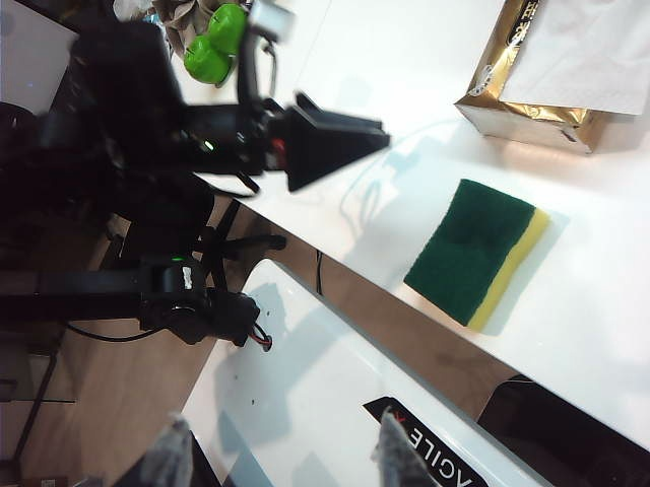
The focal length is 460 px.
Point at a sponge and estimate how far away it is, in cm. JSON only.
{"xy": [489, 230], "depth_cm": 35.4}
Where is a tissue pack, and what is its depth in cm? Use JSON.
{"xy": [572, 129], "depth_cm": 31.0}
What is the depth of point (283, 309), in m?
0.561
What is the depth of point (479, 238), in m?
0.359
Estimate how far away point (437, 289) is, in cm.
37.0
